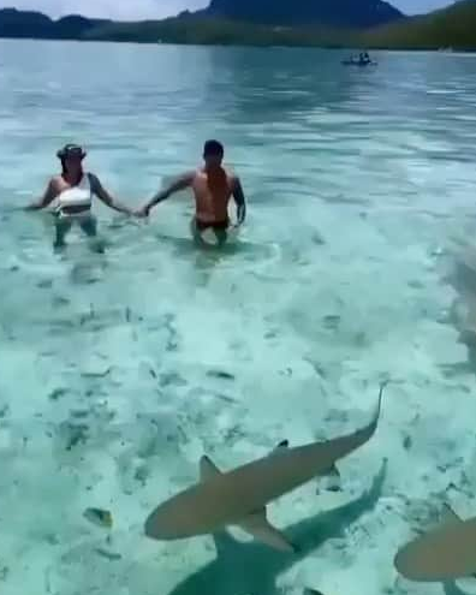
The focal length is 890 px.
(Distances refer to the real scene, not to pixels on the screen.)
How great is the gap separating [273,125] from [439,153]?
312 inches

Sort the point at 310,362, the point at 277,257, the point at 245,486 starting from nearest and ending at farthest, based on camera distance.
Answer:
1. the point at 245,486
2. the point at 310,362
3. the point at 277,257

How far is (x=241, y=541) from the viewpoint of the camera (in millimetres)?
5566

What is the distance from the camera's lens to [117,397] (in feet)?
24.9

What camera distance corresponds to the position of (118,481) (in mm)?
6298

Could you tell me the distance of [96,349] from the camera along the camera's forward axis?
8609 mm

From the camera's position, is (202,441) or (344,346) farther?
(344,346)

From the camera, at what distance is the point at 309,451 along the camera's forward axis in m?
5.22

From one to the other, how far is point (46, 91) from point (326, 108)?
53.2ft

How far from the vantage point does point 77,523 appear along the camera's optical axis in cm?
579

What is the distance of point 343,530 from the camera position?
5.83 m

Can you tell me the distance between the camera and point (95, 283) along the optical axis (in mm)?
10646

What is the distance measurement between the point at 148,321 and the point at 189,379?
1.58 metres

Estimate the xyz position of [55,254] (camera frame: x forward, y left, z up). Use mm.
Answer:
(11903, 2440, 580)

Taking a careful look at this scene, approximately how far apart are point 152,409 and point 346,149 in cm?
1716

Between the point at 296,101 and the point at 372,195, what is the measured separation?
84.7 ft

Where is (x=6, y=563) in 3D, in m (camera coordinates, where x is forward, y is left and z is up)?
(5.37, 1.39, -1.60)

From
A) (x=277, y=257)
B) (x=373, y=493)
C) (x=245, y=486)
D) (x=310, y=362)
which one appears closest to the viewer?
(x=245, y=486)

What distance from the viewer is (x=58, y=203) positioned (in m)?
13.4

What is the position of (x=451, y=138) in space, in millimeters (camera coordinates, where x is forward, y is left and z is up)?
(26836, -6381, 4750)

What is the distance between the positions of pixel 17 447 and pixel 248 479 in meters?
2.40

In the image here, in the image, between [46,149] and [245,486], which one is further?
[46,149]

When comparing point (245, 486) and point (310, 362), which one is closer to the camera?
point (245, 486)
